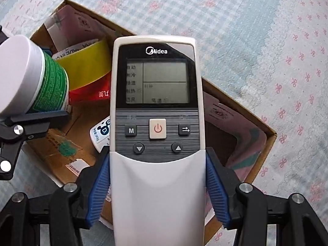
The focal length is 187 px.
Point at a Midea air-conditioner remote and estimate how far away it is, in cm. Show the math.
Pixel: (156, 127)
Edges: (109, 151), (205, 151)
Apparent size = 205 - 109 = 96 px
Actual size ≈ 5.6 cm
Distance = focal length * actual size / apparent size = 187 * 5.6 / 96 = 10.9 cm
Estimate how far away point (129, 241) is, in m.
0.088
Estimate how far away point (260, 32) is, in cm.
28.0
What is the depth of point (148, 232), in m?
0.090
